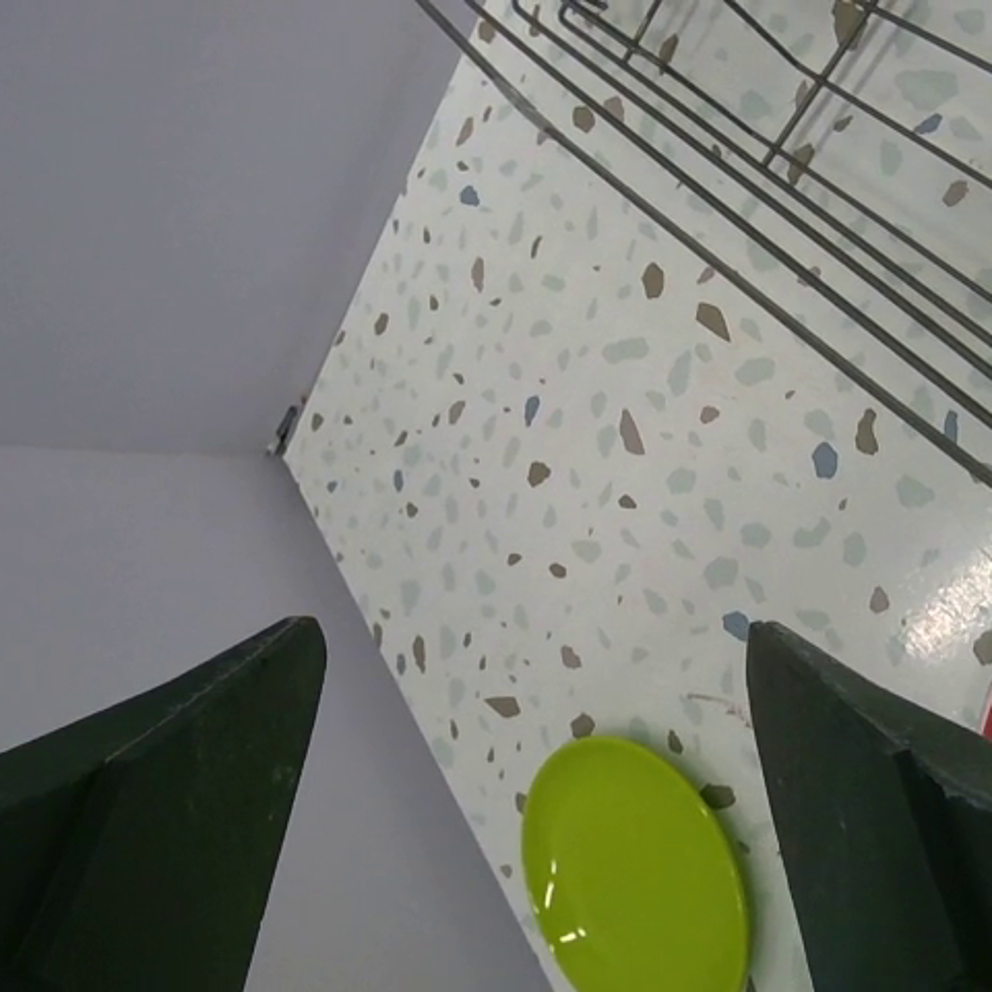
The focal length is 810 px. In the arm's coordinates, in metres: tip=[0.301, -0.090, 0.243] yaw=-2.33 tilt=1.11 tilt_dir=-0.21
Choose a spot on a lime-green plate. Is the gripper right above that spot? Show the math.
Lime-green plate: at (635, 887)
Going straight down, the gripper lands at: (978, 578)
Error right in the picture ~ -0.169 m
Error up in the picture ~ -0.169 m
Picture right, in the arm's axes = (cos(yaw), sin(yaw)) = (cos(-2.33), sin(-2.33)) = (-0.688, -0.725)
Picture up, in the arm's axes = (-sin(yaw), cos(yaw)) = (0.725, -0.688)
Move = error right * picture right + error up * picture up = -0.169 * (-0.688, -0.725) + (-0.169) * (0.725, -0.688) = (-0.006, 0.239) m
New position = tip + move = (0.301, -0.090) + (-0.006, 0.239) = (0.295, 0.149) m
Length of the move = sqrt((-0.006)**2 + 0.239**2) = 0.239 m
Lined up (within 0.02 m)? 0.239 >= 0.02, so no
